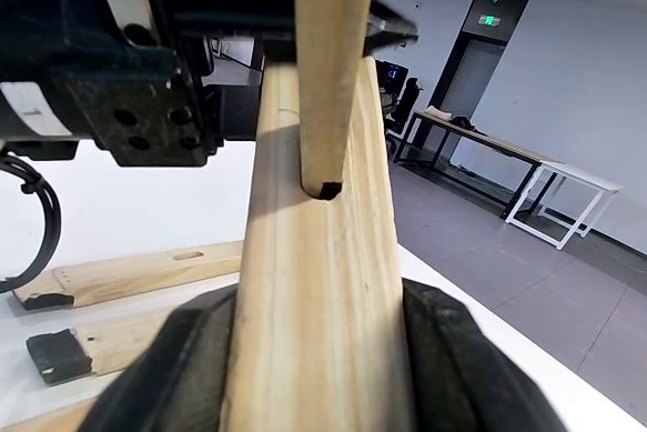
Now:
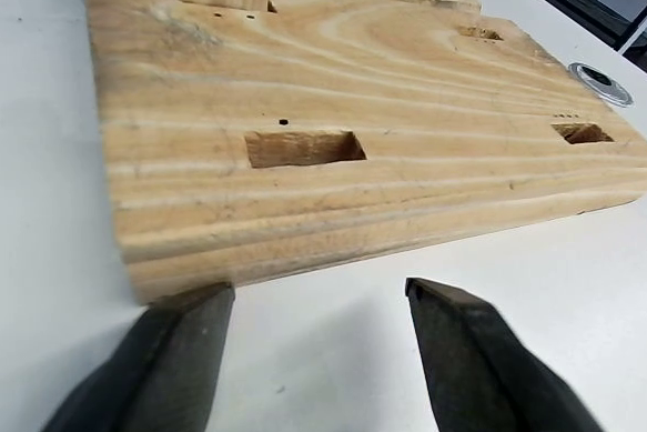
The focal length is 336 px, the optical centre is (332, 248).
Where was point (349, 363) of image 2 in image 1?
out of view
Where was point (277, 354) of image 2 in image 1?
out of view
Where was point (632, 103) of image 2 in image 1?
hidden
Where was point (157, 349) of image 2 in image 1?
on the gripper
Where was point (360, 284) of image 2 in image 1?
out of view
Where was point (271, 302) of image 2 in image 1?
out of view
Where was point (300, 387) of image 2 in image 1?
out of view
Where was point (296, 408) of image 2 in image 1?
out of view
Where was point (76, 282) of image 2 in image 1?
out of view
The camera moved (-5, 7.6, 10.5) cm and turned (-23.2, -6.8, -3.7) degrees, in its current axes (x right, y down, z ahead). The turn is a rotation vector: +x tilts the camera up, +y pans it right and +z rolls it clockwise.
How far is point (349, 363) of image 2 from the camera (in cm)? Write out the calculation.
In image 1: out of view, so can't triangulate
Estimated depth ≈ 10.8 cm
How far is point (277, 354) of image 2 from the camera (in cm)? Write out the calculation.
In image 1: out of view, so can't triangulate
Estimated depth ≈ 10.4 cm
